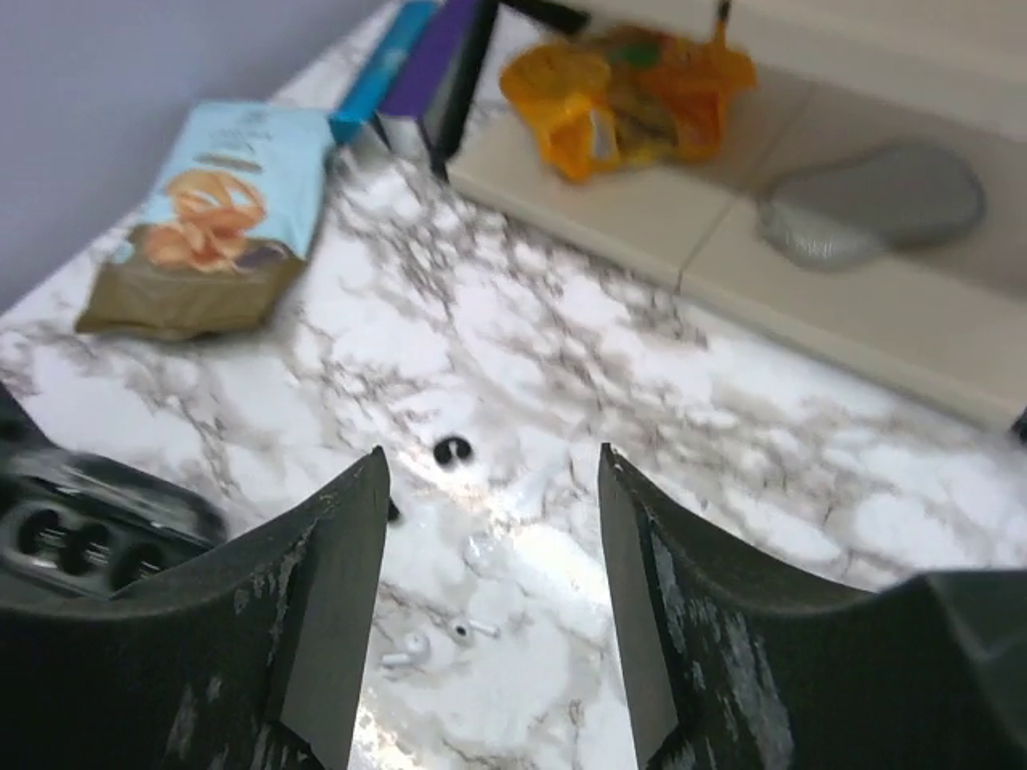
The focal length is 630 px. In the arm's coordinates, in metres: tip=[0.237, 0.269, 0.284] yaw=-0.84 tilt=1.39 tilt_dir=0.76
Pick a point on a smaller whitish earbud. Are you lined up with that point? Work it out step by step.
Smaller whitish earbud: pixel (414, 650)
Spot straight below the gripper: (573, 639)
Error right in the picture ≈ -0.099 m
Error up in the picture ≈ -0.005 m
Picture right, in the arm's axes = (cos(yaw), sin(yaw)) = (cos(-0.84), sin(-0.84)) = (0.667, -0.745)
Picture up, in the arm's axes = (-sin(yaw), cos(yaw)) = (0.745, 0.667)
Move = error right * picture right + error up * picture up = -0.099 * (0.667, -0.745) + (-0.005) * (0.745, 0.667) = (-0.070, 0.070) m
Target = tip + move = (0.237, 0.269) + (-0.070, 0.070) = (0.167, 0.339) m
Length of the move = sqrt((-0.070)^2 + 0.070^2) = 0.099 m
Lined up (within 0.02 m)? 0.099 >= 0.02, so no
